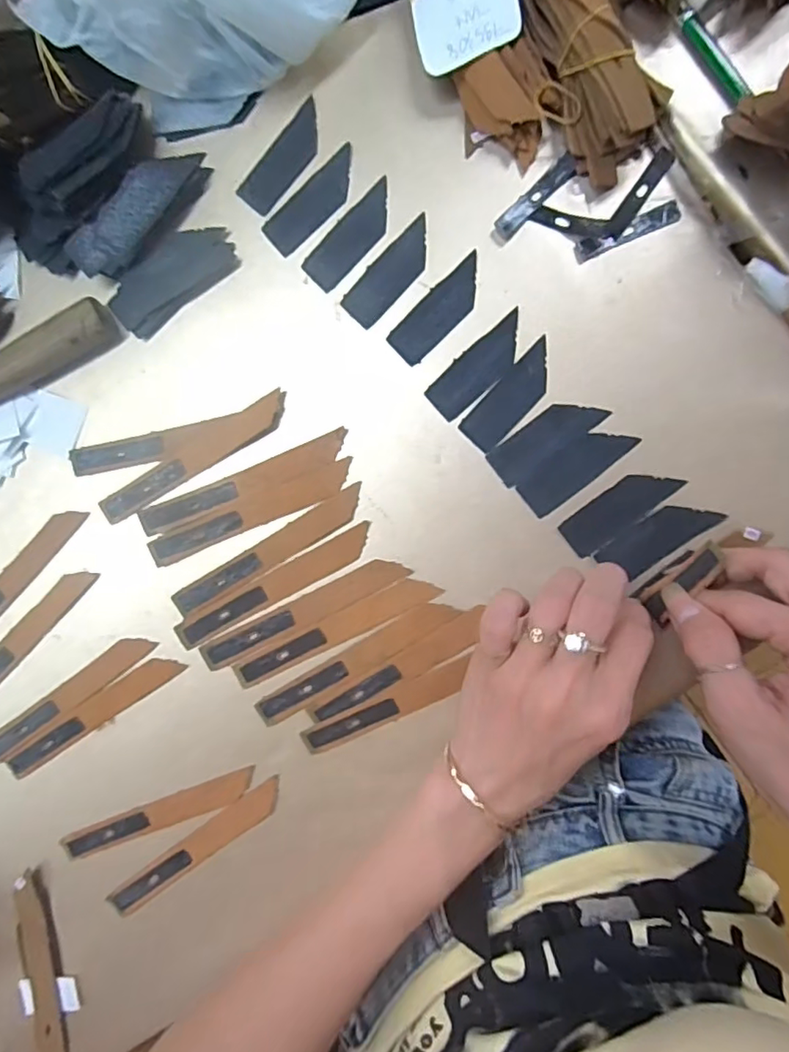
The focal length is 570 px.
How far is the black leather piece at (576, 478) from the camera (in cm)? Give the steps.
Endpoints: (535, 514), (637, 437)
Real size ≈ 6.9 cm
Size in pixels = sqrt((637 - 535)^2 + (514 - 437)^2) = 128 px
Distance = focal length * real size / size in pixels = 570 * 6.9 / 128 = 30.7 cm
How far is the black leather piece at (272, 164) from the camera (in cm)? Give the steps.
Endpoints: (316, 107), (242, 200)
Real size ≈ 6.7 cm
Size in pixels = sqrt((316 - 242)^2 + (200 - 107)^2) = 119 px
Distance = focal length * real size / size in pixels = 570 * 6.7 / 119 = 32.1 cm
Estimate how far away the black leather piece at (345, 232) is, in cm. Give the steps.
Endpoints: (386, 182), (303, 271)
Real size ≈ 6.8 cm
Size in pixels = sqrt((386 - 303)^2 + (271 - 182)^2) = 122 px
Distance = focal length * real size / size in pixels = 570 * 6.8 / 122 = 31.8 cm
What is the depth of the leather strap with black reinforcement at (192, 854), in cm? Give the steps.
Endpoints: (113, 908), (278, 789)
Real size ≈ 11.9 cm
Size in pixels = sqrt((278 - 113)^2 + (908 - 789)^2) = 203 px
Distance = focal length * real size / size in pixels = 570 * 11.9 / 203 = 33.4 cm
